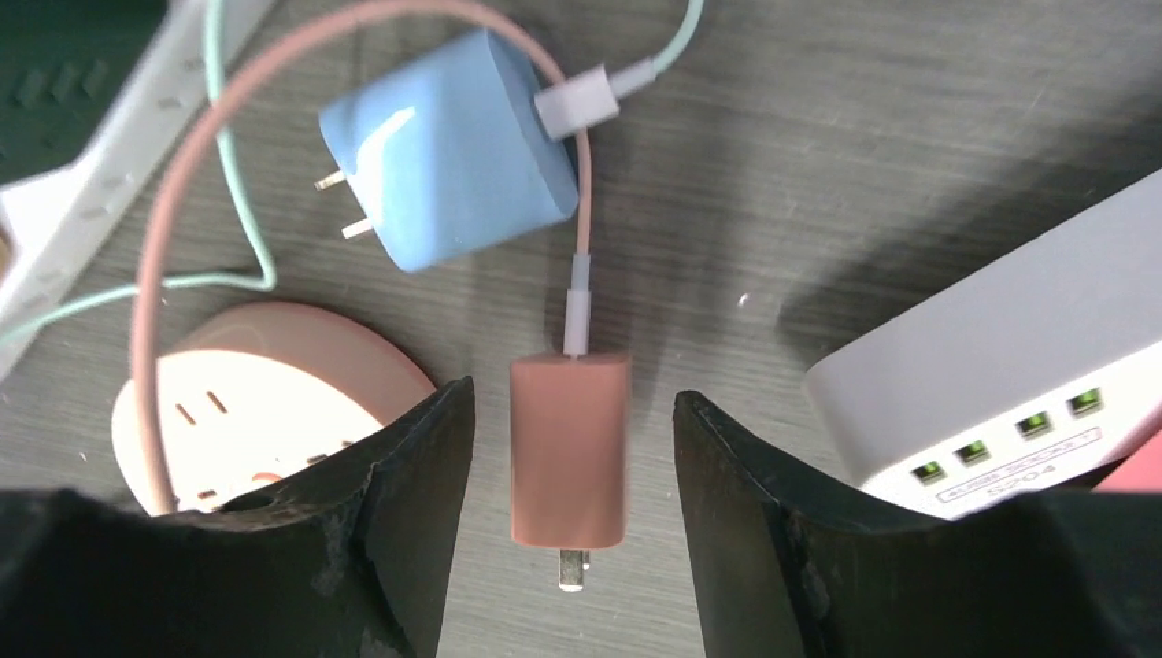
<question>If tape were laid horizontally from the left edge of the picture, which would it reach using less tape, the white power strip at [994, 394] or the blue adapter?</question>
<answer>The blue adapter.</answer>
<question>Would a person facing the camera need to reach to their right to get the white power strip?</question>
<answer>No.</answer>
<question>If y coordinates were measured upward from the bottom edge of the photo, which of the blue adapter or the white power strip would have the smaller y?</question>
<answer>The white power strip.</answer>
